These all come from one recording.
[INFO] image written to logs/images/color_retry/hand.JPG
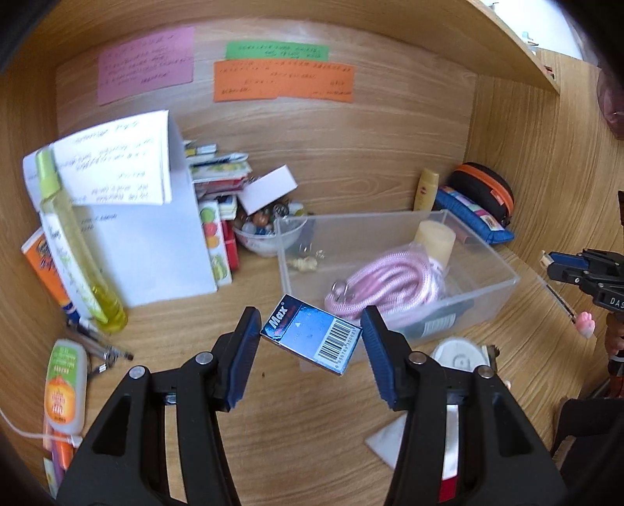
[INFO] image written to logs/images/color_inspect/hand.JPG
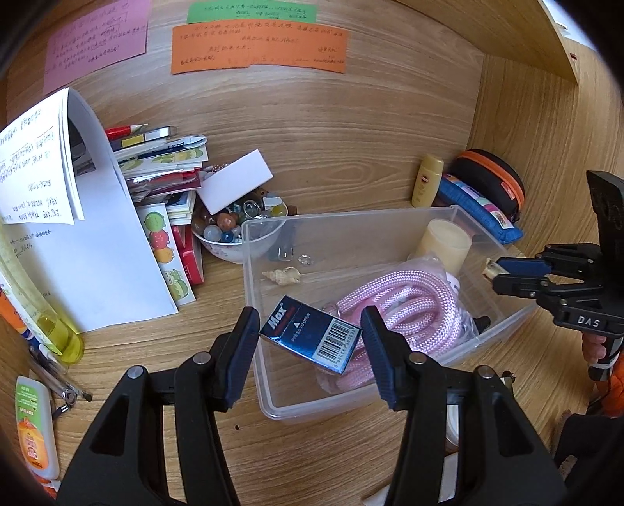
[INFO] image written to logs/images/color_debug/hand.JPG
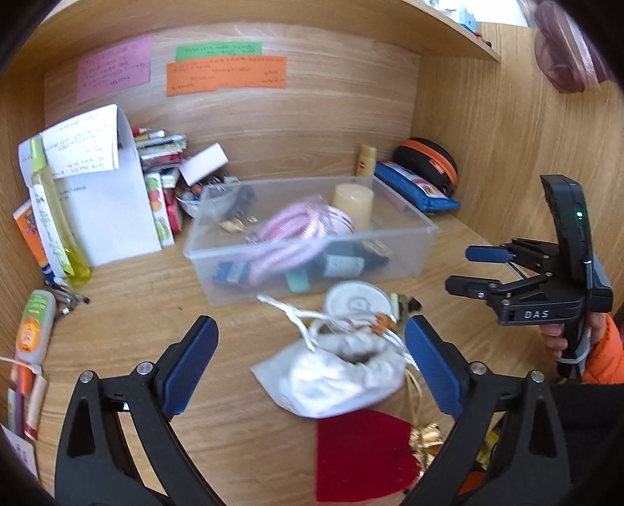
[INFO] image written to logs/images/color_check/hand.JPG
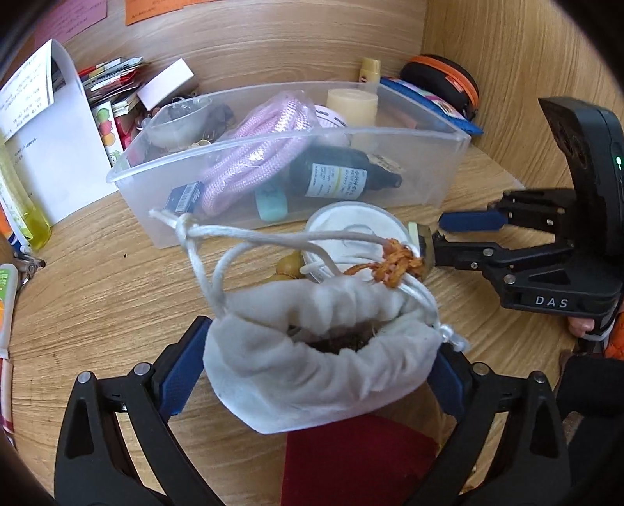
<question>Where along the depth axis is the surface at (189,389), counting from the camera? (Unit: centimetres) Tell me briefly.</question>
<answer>7.4 centimetres from the camera.</answer>
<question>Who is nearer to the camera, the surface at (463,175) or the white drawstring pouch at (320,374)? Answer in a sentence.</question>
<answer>I'd say the white drawstring pouch at (320,374).</answer>
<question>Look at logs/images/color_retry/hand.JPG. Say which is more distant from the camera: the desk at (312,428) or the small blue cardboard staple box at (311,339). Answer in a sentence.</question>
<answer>The more distant is the desk.</answer>
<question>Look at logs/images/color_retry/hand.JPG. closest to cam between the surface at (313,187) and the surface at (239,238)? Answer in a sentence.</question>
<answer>The nearer one is the surface at (239,238).</answer>
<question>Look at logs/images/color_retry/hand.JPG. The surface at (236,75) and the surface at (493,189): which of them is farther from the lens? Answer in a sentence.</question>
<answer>The surface at (493,189) is deeper.</answer>
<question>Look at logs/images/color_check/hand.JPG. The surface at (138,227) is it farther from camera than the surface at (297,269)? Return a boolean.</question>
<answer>true</answer>
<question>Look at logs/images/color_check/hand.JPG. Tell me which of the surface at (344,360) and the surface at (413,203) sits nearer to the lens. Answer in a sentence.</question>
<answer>The surface at (344,360) is nearer.</answer>
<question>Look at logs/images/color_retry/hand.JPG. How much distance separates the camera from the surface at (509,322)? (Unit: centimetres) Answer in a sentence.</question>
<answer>It's roughly 23.8 centimetres from the lens.</answer>
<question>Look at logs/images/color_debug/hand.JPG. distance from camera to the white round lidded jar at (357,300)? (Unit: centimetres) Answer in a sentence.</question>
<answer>It's about 21.7 centimetres away.</answer>
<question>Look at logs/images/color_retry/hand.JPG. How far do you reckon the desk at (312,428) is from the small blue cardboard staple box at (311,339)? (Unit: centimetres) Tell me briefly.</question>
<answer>11.2 centimetres</answer>
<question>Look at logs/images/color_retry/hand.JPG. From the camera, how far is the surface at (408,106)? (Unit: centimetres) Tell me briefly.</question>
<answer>Approximately 35.3 centimetres.</answer>
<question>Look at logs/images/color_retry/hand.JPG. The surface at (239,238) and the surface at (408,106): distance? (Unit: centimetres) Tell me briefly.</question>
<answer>Estimated: 36.9 centimetres.</answer>
